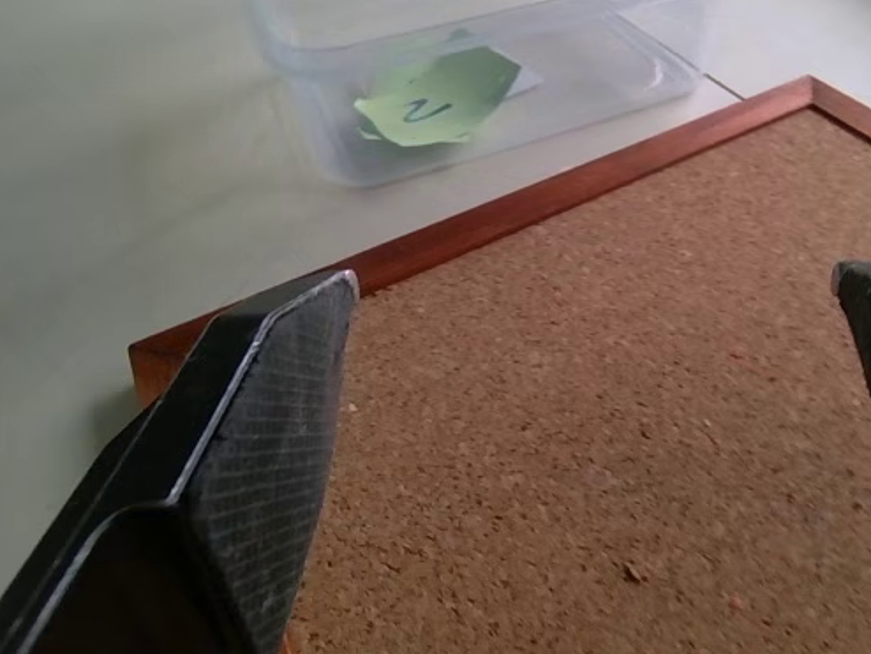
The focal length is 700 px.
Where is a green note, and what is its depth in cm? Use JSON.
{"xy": [436, 101], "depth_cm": 27.9}
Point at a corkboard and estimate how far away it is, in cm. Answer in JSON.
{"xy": [612, 462], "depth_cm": 18.0}
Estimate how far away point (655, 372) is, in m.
0.202
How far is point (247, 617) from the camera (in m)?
0.062
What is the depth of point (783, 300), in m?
0.222
